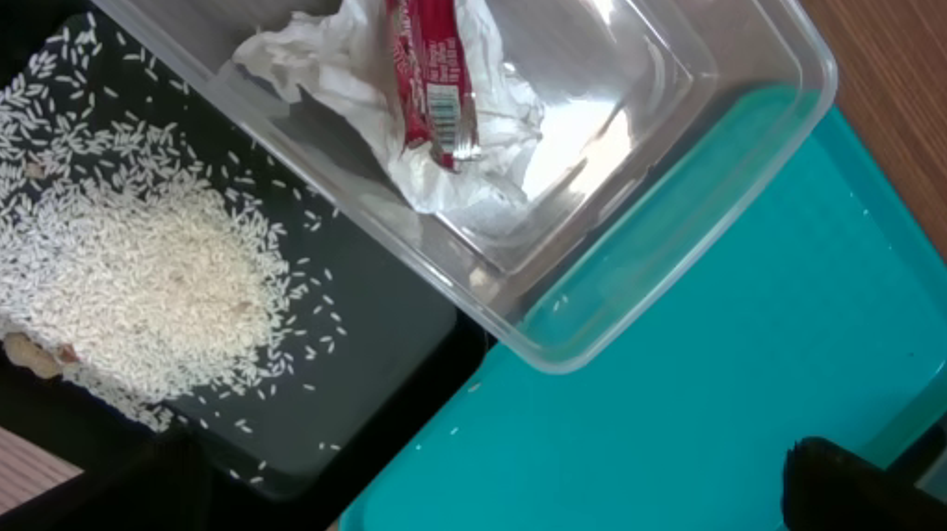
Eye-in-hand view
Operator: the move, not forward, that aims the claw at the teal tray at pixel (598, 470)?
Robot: Approximately 6.7 cm to the right and 24.6 cm down.
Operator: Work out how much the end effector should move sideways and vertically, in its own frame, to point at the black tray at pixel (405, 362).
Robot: The alignment correction needed for the black tray at pixel (405, 362) in the end effector's frame is 5.7 cm to the left and 14.8 cm down.
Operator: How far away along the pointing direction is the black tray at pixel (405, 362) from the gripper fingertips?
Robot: The black tray at pixel (405, 362): 22.2 cm.
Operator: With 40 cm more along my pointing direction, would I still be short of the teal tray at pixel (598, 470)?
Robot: No.
